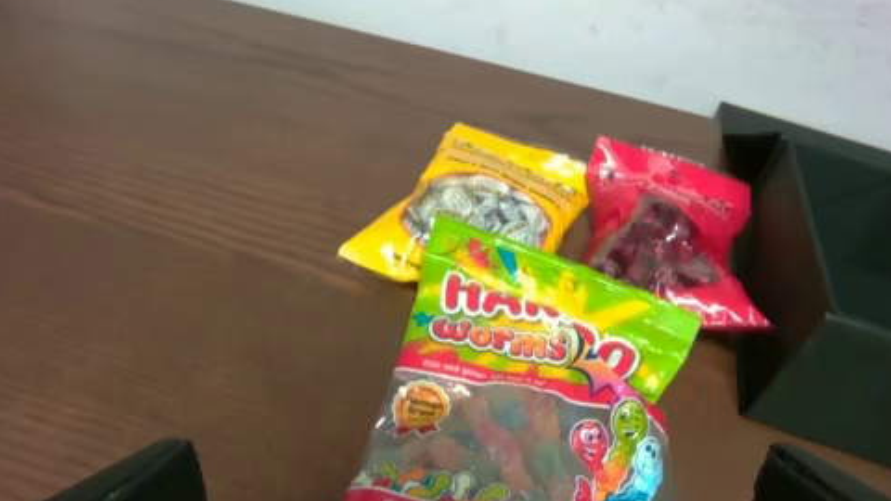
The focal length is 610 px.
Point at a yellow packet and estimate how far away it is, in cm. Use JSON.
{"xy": [503, 184], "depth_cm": 37.4}
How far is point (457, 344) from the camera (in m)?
0.287
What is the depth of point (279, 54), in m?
0.534
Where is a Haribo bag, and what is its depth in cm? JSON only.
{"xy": [513, 494], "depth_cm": 23.4}
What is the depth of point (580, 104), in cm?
56.3
